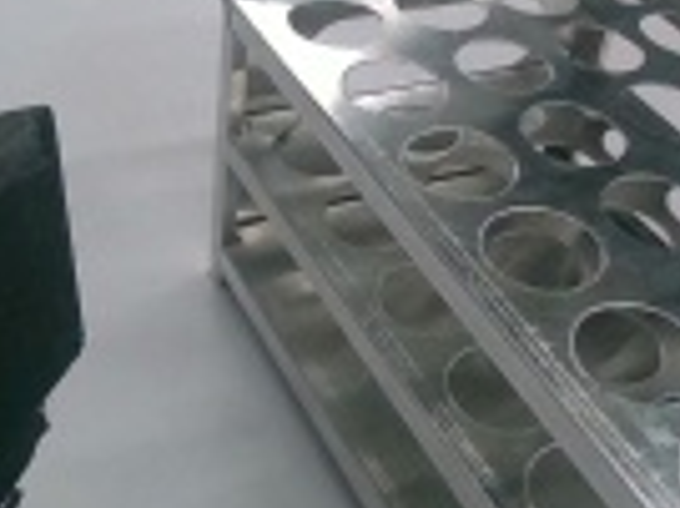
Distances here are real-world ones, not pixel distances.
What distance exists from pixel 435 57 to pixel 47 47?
0.161 meters

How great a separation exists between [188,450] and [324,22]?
87mm

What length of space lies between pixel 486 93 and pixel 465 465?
0.066 metres

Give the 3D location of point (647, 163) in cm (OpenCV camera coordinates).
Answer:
(5.3, -1.5, 18.3)

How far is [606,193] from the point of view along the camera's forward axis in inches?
6.89

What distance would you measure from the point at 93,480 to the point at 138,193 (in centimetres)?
8.6

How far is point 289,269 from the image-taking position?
242mm

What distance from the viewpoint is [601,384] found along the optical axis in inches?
5.67

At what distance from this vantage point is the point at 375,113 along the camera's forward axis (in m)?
0.187

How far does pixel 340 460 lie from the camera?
0.690 ft

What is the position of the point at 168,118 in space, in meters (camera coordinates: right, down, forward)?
(-0.046, -0.038, 0.305)

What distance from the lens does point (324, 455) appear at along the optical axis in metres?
0.223

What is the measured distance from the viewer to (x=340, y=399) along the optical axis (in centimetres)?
21.7

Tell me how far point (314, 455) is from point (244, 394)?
20mm

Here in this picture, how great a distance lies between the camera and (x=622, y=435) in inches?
5.39

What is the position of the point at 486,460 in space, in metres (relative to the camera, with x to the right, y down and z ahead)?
(0.023, 0.031, 0.171)

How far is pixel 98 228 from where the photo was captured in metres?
0.267
